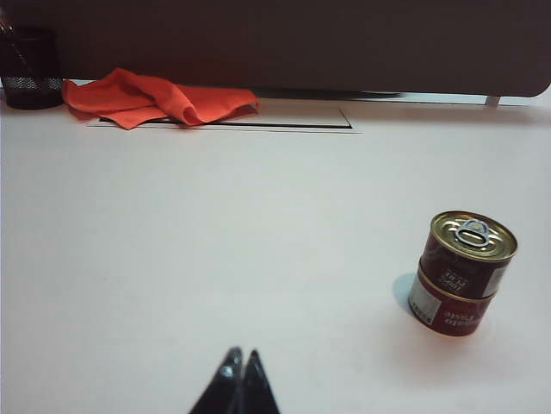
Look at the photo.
How far ahead, along the approach direction, is the can at (x=469, y=249) from the gripper fingers? [inches]

5.5 inches

sideways offset the can at (x=469, y=249) vs gripper
[inches]

5.0 inches to the right

